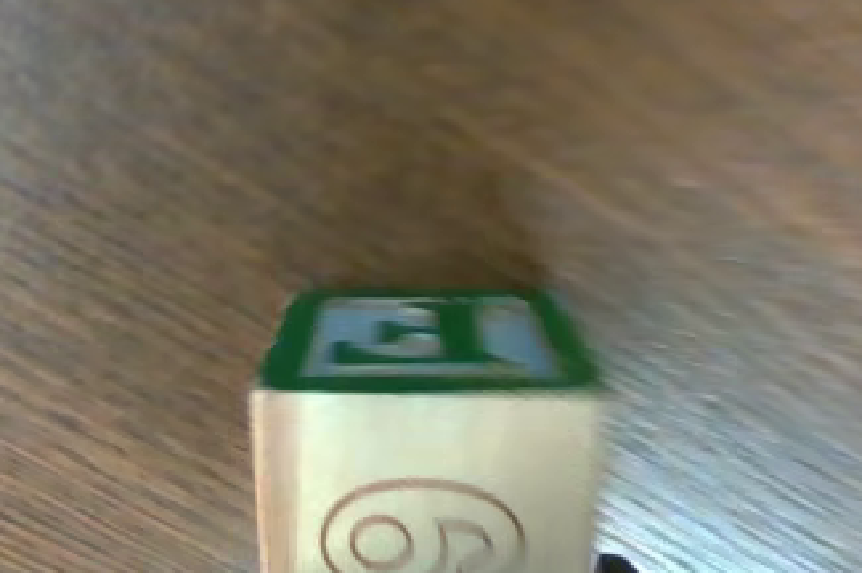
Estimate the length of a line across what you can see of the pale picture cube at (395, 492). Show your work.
Physical span ≈ 3.0 cm
Edges: (258, 492), (595, 492)
Apparent span = 595 - 258 = 337 px
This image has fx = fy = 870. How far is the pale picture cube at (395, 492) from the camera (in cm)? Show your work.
Distance = focal length * physical span / apparent span = 870 * 3.0 / 337 = 7.7 cm
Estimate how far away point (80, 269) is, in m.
0.101
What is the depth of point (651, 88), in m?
0.093
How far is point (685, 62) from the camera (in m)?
0.092
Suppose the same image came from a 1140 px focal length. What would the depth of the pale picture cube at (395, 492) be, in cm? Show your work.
Distance = focal length * physical span / apparent span = 1140 * 3.0 / 337 = 10.1 cm
